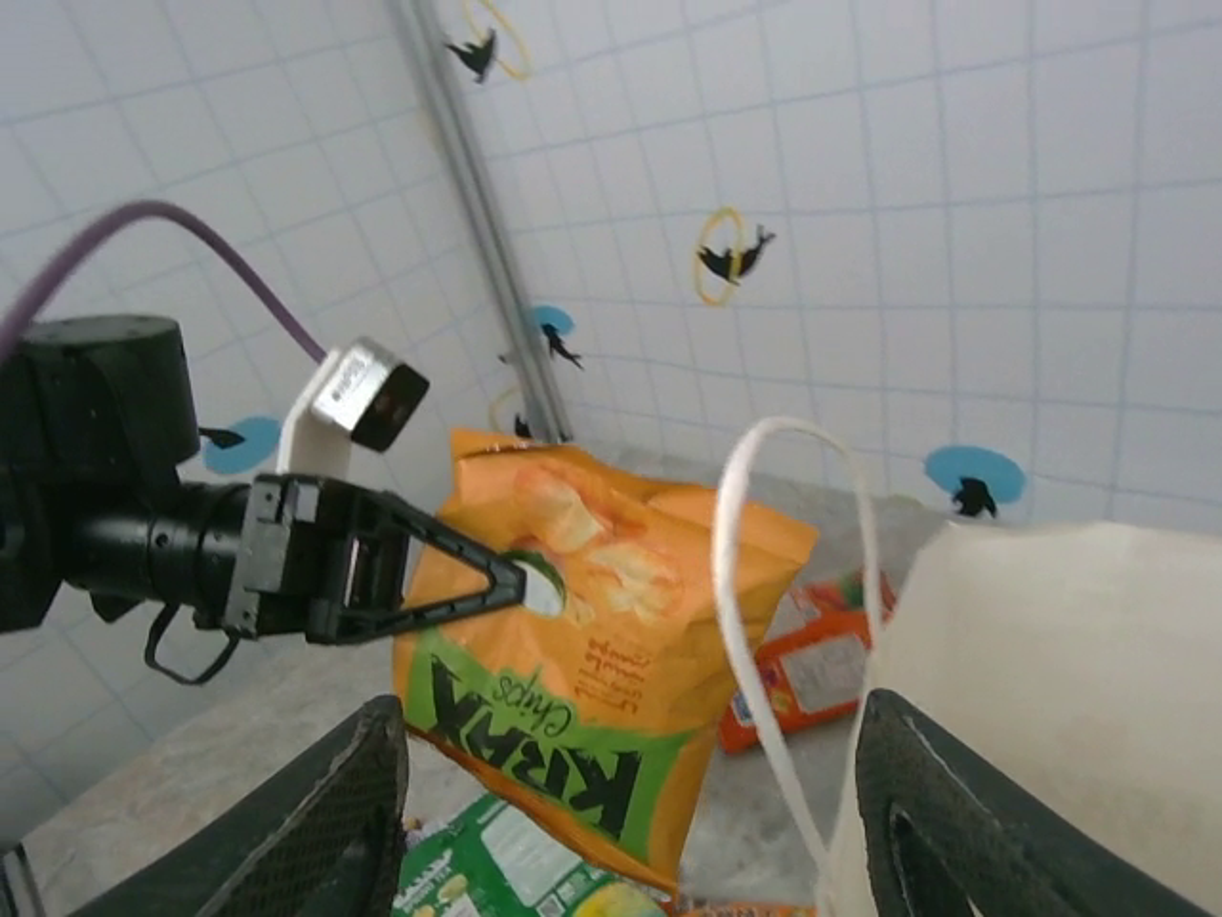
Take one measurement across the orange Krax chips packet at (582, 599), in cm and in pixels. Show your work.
True size ≈ 15.1 cm
Opposite edges: (521, 807), (620, 472)
Apparent size = √((620 - 521)² + (807 - 472)²) = 349 px
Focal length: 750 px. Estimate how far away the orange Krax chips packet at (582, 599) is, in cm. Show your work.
Depth = focal length × true size / apparent size = 750 × 15.1 / 349 = 32.4 cm
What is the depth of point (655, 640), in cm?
28.1
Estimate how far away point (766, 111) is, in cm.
63.5
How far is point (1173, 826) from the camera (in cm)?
29.1
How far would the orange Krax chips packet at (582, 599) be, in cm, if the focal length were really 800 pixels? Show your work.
Depth = focal length × true size / apparent size = 800 × 15.1 / 349 = 34.6 cm
